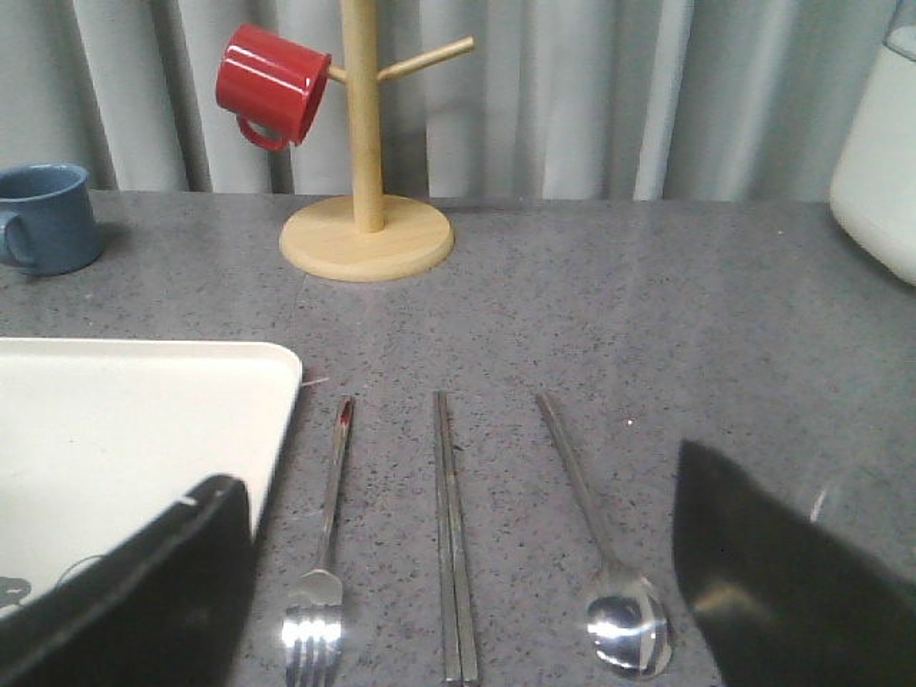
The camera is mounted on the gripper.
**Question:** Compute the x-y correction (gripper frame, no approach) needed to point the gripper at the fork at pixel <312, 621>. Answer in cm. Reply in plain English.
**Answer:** To center the fork at pixel <312, 621> on the tool axis, the gripper moves 6.5 cm left and 15.4 cm down.

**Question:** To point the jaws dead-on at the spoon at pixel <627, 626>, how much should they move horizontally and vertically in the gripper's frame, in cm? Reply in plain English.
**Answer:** Aligning the claw with the spoon at pixel <627, 626> in the gripper's frame takes 7.3 cm right and 16.3 cm down.

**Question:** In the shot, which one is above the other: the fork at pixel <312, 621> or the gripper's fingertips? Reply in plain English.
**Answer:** In the shot, the gripper's fingertips are above the fork at pixel <312, 621>.

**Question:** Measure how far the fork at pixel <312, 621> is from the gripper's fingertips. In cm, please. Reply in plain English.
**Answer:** Measured at the fingertips, my distance to the fork at pixel <312, 621> is 22.0 cm.

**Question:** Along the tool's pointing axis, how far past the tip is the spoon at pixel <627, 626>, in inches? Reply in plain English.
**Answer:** The forward distance from the fingertips along the tool axis to the spoon at pixel <627, 626> is 5.9 in.

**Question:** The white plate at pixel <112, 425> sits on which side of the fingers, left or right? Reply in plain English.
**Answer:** To center on the white plate at pixel <112, 425>, the arm must translate left.

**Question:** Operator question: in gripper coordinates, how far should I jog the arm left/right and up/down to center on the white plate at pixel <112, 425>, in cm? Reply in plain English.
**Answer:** The alignment correction needed for the white plate at pixel <112, 425> in the gripper's own frame is 20.3 cm left and 12.8 cm down.

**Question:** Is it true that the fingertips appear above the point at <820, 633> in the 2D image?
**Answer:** Yes.

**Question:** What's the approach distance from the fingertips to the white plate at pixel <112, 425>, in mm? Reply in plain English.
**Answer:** Moving straight along its axis, the tool tip reaches the level of the white plate at pixel <112, 425> after 267 mm.

